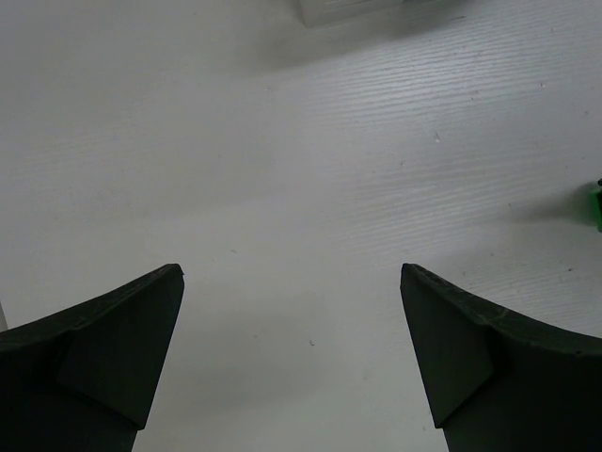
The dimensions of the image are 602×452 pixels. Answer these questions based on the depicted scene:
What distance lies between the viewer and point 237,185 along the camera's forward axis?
0.939ft

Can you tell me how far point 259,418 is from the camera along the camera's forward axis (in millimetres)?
309

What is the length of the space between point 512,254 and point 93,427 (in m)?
0.301

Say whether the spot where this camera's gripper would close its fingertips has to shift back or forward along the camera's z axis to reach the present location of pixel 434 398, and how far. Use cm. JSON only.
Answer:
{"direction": "back", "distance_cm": 3.5}

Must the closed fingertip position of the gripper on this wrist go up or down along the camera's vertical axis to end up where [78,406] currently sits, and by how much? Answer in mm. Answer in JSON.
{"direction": "down", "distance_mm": 23}

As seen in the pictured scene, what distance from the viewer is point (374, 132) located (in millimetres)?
282

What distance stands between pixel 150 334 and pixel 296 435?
0.240 meters

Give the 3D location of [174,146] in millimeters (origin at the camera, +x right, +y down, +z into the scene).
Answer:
(-100, -65, 282)

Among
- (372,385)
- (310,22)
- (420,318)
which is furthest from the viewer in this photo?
(372,385)

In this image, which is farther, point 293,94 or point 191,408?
point 191,408

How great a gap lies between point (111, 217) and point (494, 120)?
12.12 inches

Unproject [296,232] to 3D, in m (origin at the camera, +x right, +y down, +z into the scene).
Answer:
(-0.006, 0.001, 0.291)

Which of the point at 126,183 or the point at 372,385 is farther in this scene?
the point at 372,385

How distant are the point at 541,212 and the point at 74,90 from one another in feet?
1.230

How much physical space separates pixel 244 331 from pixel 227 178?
0.407 feet

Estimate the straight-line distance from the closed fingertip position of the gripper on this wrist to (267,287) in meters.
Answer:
0.151

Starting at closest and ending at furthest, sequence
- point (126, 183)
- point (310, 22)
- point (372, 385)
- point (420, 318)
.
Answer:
point (420, 318) → point (310, 22) → point (126, 183) → point (372, 385)

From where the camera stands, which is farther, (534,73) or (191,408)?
(191,408)

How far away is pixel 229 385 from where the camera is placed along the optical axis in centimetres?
30.5

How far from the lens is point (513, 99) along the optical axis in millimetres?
280

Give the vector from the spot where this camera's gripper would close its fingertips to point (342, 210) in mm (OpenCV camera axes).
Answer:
(36, -32, 140)

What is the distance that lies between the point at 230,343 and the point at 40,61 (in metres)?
0.261

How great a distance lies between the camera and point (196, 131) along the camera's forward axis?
28.1cm

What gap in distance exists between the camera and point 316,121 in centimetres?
28.1

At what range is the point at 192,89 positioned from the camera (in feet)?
0.911

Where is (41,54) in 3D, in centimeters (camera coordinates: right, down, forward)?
(-19.7, -13.3, 27.4)

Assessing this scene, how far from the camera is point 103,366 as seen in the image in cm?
9.3
